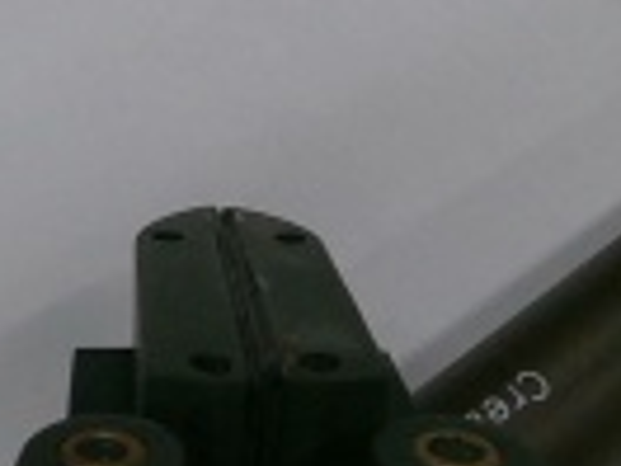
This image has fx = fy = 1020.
I want to know how far the point at column 369, row 383 is from the camera.
A) 6.6 in
B) 3.1 in
B) 3.1 in
Could you estimate how far the point at column 533, row 171 is from the camera?
A) 5.3 in
B) 3.2 in
A) 5.3 in
What's the camera depth reading for the point at column 91, row 134?
A) 5.3 in
B) 10.4 in
A) 5.3 in
Quick one: depth of the point at column 618, row 355?
A) 7.4 in
B) 3.8 in
B) 3.8 in
How far into the scene is the point at column 209, row 176, counting from the camera?
A) 3.2 in
B) 2.0 in
C) 5.2 in
C) 5.2 in
Tell me the distance from the viewpoint to the point at column 533, row 228.
A) 5.1 in
B) 9.0 in
C) 15.9 in
D) 2.9 in
A) 5.1 in
Tell me the distance from the camera to the point at column 77, row 72.
A) 8.1 in
B) 11.9 in
C) 5.5 in
D) 17.6 in
C) 5.5 in
Tell me how far it is between the point at column 77, row 72 and the point at column 209, row 176.
1.0 in
